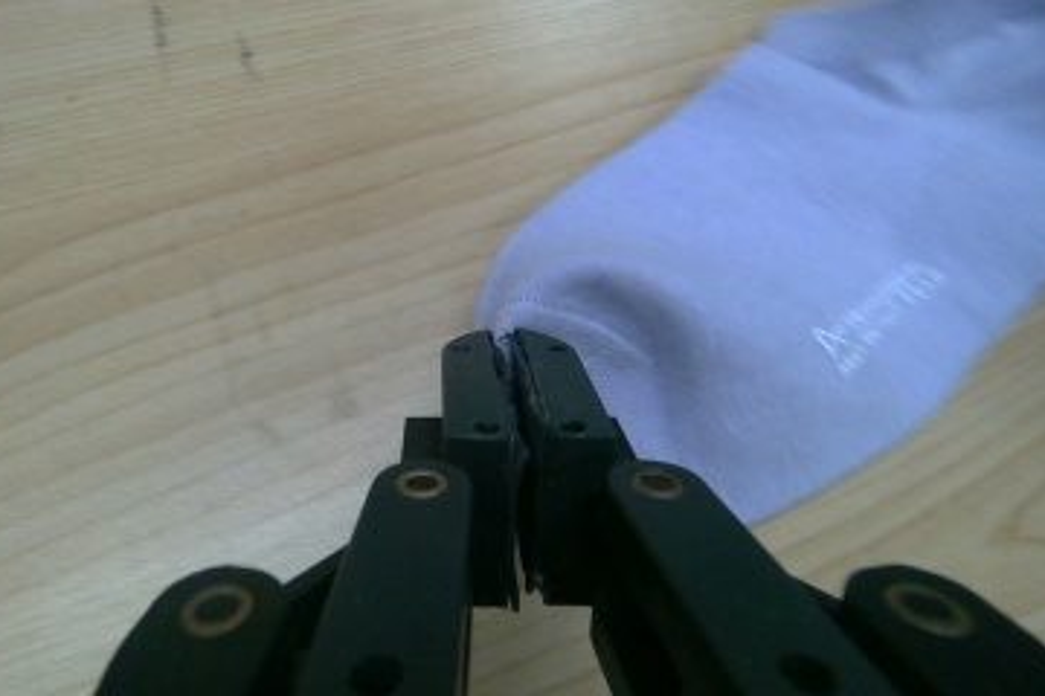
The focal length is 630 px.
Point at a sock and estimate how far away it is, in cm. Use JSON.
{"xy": [782, 268], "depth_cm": 13.1}
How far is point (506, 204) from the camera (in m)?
0.151
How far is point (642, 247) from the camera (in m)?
0.129
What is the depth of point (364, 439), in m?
0.128
